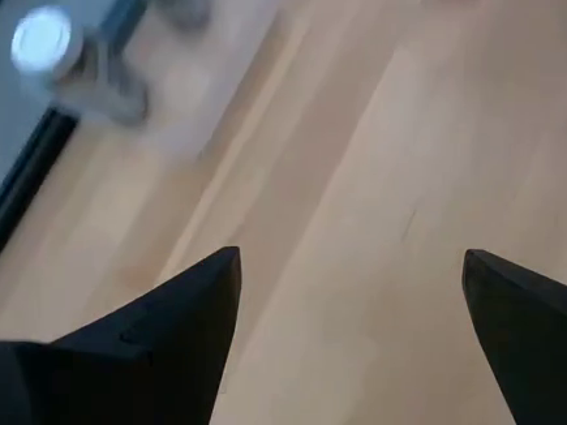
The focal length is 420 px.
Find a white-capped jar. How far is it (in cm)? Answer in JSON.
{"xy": [63, 59], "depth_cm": 28.4}
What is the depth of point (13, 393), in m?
0.037
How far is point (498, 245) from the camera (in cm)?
33.1
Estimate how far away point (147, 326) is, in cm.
6.5
